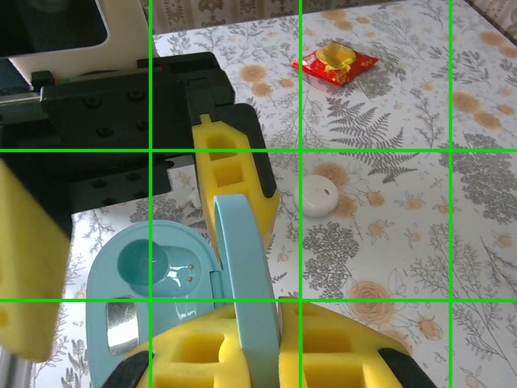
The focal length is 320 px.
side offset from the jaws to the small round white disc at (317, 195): 0.062 m to the right
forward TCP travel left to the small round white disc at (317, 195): 0.236 m
